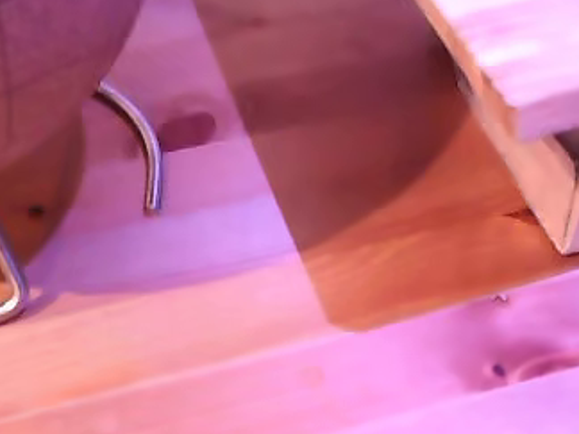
(1) What depth would a depth sensor at the camera report for point x=469, y=158?
Solution: It's roughly 458 mm from the lens.
(2) Roughly how much farther back than point x=301, y=411 is point x=147, y=206?
Solution: About 88 mm.
(3) I'd like to know the distance between point x=301, y=411 and point x=193, y=61.
Solution: Approximately 260 mm.
(4) For point x=193, y=61 and point x=249, y=299, which is farther from the camera?
Solution: My answer is point x=193, y=61.
(5) please estimate depth for point x=213, y=370
Solution: Point x=213, y=370 sits about 374 mm away.
(6) What's the camera's distance to point x=33, y=311?
Solution: Point x=33, y=311 sits about 405 mm away.
